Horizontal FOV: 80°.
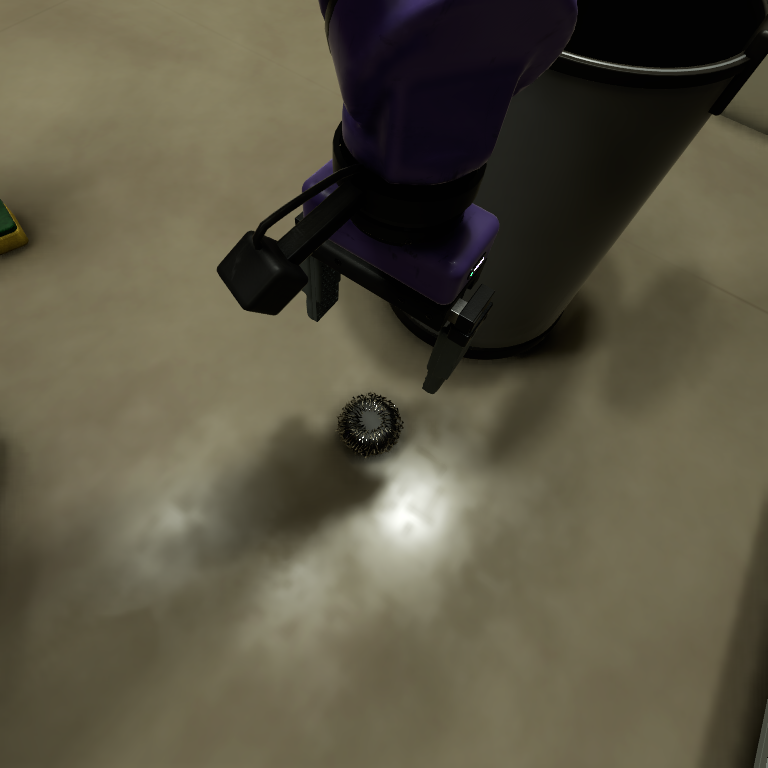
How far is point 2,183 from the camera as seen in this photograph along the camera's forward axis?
63.4 centimetres

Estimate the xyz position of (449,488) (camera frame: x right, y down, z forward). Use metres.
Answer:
(0.072, 0.115, 0.499)

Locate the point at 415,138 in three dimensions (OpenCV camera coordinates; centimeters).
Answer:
(1.1, -8.9, 16.5)

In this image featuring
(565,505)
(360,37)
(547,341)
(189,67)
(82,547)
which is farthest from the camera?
(189,67)

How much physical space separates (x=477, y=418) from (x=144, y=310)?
1.413ft

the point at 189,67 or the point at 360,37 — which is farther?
the point at 189,67

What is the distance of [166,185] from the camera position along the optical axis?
658 millimetres

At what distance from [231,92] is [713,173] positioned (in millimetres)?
828

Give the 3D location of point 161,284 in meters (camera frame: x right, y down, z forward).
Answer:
(-0.286, -0.128, 0.583)

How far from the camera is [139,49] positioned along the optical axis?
790 millimetres

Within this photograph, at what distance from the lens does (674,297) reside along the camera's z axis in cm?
64.6

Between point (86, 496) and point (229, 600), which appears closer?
point (229, 600)

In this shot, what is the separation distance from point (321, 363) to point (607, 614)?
0.408m

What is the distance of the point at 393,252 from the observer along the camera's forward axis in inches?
8.78

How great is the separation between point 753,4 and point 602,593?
1.669ft

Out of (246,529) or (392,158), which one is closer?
(392,158)

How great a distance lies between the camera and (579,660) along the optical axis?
437 millimetres

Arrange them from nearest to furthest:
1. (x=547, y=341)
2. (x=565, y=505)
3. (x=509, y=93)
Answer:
(x=509, y=93), (x=565, y=505), (x=547, y=341)

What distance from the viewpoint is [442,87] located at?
151 millimetres

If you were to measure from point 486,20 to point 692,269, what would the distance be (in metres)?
0.696

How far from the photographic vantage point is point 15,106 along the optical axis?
0.702 meters

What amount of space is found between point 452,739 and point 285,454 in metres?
0.308

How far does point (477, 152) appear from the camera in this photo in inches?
7.10
